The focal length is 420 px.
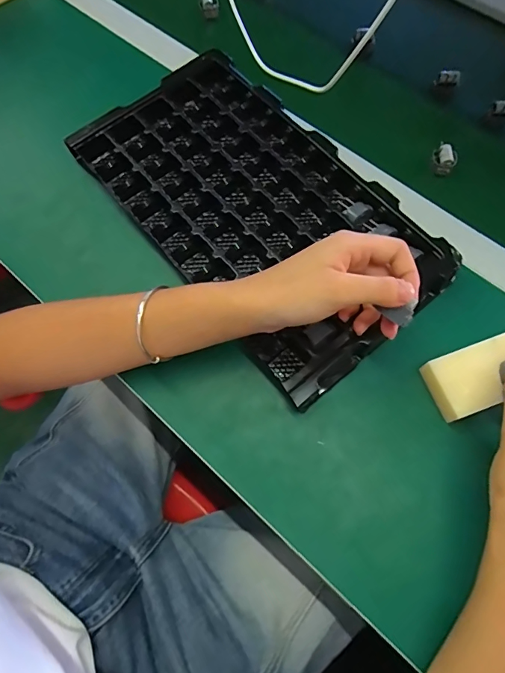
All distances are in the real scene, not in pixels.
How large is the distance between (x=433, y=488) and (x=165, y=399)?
228mm

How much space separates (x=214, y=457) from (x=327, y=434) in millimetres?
97

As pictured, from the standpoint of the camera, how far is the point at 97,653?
1.187 feet

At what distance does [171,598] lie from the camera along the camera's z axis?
42.3 cm

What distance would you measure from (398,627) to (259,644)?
0.182 meters

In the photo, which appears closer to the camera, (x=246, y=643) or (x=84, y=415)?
(x=246, y=643)

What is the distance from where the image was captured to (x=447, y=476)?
337 millimetres

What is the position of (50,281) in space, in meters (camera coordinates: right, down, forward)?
(-0.196, -0.054, 0.405)

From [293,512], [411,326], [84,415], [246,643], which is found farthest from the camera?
[84,415]

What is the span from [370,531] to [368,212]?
276mm

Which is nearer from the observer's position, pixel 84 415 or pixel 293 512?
pixel 293 512

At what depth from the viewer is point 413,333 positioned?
37.9cm

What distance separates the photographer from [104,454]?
1.545 feet

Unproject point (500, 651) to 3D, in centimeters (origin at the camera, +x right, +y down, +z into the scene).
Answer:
(14.8, 18.8, 25.9)

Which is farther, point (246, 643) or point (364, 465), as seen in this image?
point (246, 643)

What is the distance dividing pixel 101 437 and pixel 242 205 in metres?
0.304

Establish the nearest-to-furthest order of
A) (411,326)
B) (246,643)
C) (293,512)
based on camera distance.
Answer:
(293,512) < (411,326) < (246,643)

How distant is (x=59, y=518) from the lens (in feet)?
1.437

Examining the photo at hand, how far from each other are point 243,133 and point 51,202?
0.213m

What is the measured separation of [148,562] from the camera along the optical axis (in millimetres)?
416

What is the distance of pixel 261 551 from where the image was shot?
18.63 inches

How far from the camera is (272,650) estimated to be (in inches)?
16.71

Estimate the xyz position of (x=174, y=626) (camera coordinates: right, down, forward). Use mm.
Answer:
(-75, 277, 413)
